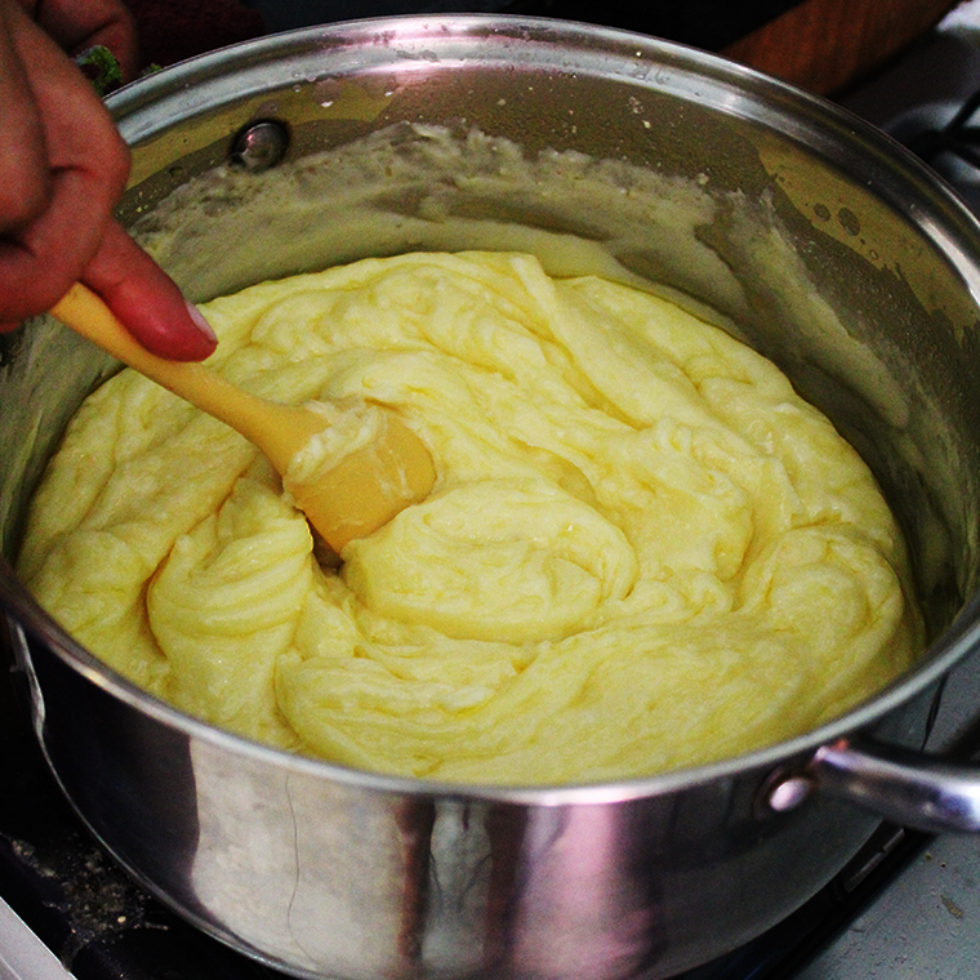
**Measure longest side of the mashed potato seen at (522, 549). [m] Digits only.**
0.263

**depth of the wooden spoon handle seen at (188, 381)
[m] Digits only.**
0.462

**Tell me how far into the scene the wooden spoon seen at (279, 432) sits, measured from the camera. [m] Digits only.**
0.485

